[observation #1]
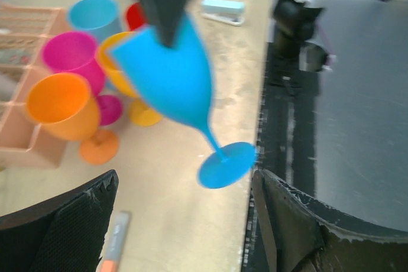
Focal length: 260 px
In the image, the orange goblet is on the left.
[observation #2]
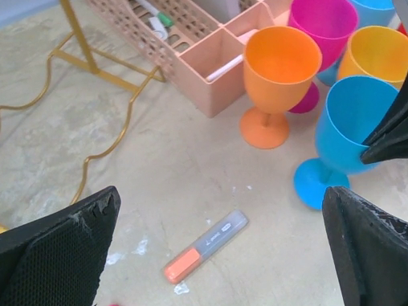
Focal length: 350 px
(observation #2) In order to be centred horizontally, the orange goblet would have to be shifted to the left.
